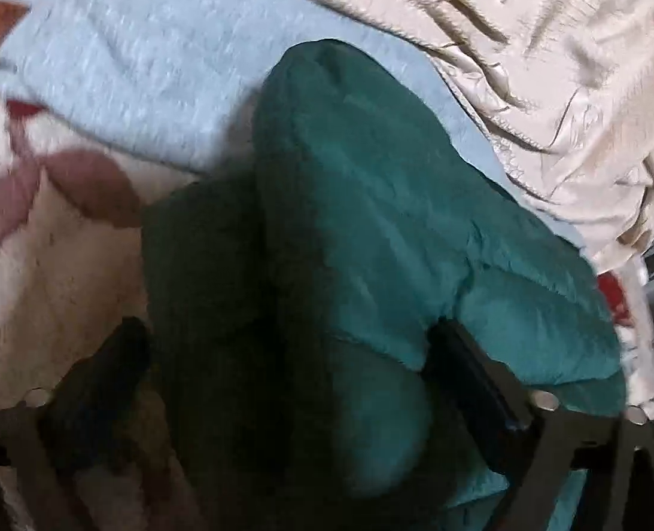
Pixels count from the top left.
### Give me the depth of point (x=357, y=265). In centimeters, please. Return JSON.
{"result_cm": 9.0}

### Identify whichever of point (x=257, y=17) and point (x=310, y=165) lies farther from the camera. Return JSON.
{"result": "point (x=257, y=17)"}

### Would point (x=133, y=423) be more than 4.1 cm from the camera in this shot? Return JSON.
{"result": true}

